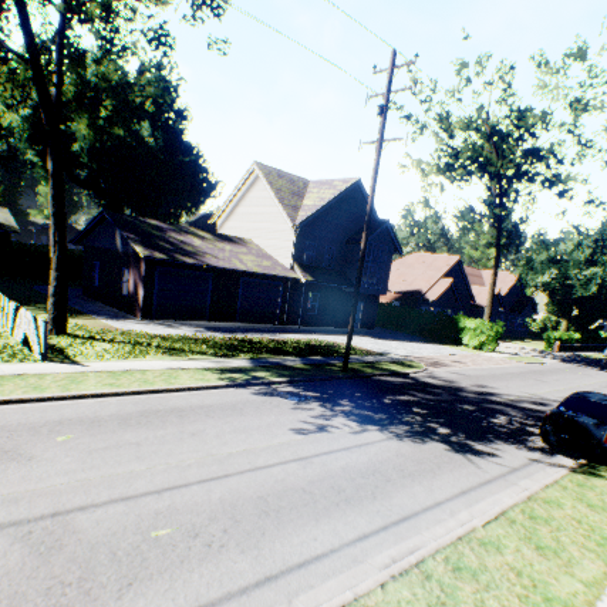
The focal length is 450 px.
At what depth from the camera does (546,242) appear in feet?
165

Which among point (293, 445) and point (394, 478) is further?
point (293, 445)

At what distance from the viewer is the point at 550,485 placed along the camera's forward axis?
29.7ft

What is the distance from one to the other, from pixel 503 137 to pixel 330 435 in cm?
2823

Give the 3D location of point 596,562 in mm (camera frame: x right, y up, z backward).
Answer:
(4529, -3987, -6241)

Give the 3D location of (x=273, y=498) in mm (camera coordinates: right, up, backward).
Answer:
(-502, -3315, -7419)

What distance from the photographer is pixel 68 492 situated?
693 centimetres

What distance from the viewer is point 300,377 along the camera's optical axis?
1642cm

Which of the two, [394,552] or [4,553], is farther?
[394,552]

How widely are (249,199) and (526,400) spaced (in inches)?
1014

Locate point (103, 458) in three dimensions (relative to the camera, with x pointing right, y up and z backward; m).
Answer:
(-3.60, -2.83, -8.23)

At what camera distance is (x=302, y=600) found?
5028 mm

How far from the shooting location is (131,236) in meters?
26.6

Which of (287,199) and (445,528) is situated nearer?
(445,528)

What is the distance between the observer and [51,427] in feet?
31.0

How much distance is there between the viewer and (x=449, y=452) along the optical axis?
1065 cm

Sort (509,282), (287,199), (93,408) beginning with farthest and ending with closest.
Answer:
(509,282), (287,199), (93,408)

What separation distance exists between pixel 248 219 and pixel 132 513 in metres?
31.6

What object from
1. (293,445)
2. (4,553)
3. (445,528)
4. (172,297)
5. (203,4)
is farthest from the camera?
(172,297)

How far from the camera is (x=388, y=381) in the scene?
1827 centimetres

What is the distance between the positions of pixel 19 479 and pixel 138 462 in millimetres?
1779

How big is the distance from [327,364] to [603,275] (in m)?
41.0

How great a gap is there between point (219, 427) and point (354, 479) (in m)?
3.63
